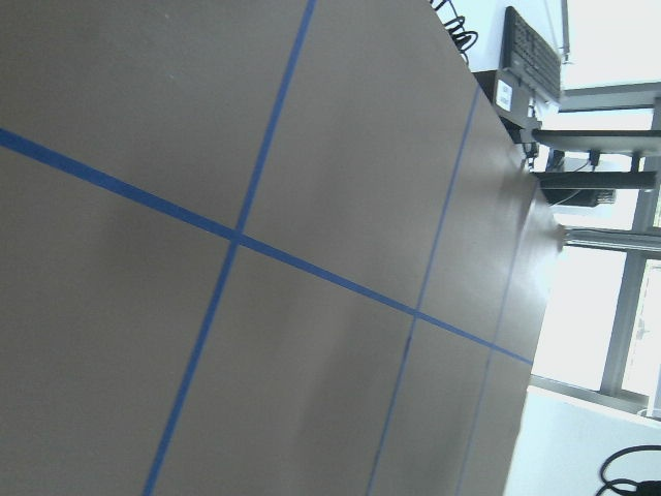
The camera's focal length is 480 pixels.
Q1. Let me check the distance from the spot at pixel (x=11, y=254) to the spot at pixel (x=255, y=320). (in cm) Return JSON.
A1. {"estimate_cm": 20.8}

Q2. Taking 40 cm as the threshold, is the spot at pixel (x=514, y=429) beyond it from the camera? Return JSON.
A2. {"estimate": true}

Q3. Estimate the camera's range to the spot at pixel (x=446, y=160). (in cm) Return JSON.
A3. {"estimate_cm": 68.5}

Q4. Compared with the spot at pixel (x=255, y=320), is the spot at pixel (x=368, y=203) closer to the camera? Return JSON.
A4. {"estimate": false}

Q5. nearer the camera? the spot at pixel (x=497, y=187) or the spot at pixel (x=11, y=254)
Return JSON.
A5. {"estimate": "spot at pixel (x=11, y=254)"}

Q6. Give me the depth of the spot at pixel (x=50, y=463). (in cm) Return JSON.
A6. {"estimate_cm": 32.3}

